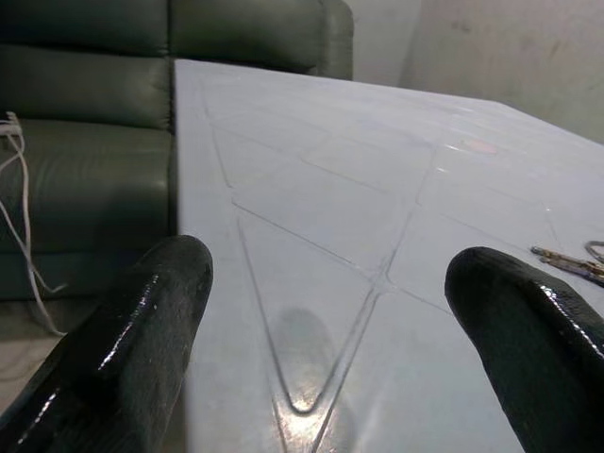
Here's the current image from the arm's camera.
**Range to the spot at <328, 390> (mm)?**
About 138 millimeters.

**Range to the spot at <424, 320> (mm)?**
About 181 millimeters.

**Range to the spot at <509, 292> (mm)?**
About 78 millimeters.

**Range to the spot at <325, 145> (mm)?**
About 399 millimeters.

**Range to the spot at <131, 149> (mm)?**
About 1005 millimeters.

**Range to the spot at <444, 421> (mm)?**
About 134 millimeters.

